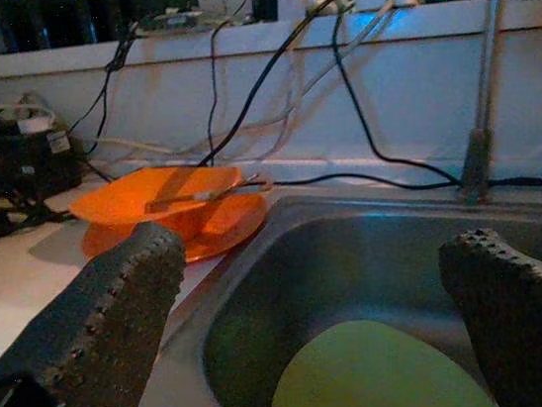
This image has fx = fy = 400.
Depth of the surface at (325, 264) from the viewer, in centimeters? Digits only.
52.0
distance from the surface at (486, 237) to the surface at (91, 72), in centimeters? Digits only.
74.2
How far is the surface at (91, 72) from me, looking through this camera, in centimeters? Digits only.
69.5
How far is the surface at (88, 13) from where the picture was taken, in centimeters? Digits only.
71.7
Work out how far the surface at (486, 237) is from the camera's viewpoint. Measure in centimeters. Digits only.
8.6
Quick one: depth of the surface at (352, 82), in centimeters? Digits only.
53.8
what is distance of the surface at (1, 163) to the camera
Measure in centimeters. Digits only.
67.4
